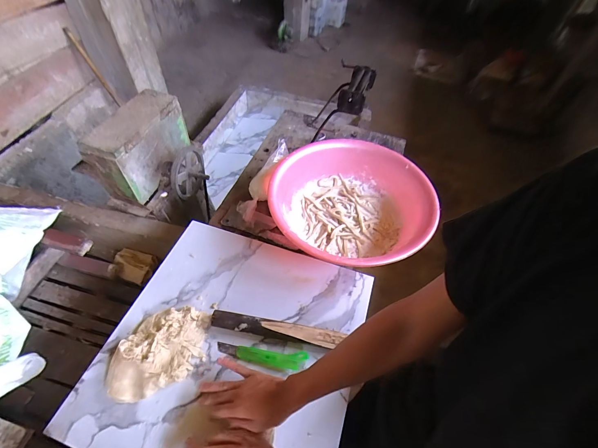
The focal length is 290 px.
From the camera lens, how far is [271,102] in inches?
97.89

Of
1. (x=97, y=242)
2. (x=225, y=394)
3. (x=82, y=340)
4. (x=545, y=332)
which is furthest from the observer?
(x=97, y=242)

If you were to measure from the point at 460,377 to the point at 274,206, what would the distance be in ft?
1.631

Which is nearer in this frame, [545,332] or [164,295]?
[545,332]

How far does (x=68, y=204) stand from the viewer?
109.8 centimetres

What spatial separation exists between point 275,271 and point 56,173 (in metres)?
1.452

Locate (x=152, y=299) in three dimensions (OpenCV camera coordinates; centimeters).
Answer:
(-33.1, 17.0, 66.7)

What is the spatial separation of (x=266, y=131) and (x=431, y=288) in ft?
7.757

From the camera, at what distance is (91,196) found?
1.673m

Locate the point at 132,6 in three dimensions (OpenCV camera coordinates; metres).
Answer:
(-0.837, -1.092, 1.480)

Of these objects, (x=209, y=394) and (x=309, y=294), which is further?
(x=309, y=294)

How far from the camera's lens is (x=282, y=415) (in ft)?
1.575

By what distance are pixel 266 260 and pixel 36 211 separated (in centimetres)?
85.9

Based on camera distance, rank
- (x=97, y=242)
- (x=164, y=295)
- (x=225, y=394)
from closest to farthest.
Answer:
(x=225, y=394), (x=164, y=295), (x=97, y=242)

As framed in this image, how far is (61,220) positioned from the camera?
108.2 cm

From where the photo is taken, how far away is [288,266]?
718 millimetres

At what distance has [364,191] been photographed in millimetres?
917

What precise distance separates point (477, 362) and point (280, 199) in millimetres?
586

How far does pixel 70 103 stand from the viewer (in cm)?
155.9

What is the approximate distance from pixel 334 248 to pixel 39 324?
103.9 centimetres

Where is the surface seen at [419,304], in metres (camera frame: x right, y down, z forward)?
(0.154, 0.103, 0.377)

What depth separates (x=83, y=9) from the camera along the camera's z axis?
1.403m

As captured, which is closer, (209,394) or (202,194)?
(209,394)
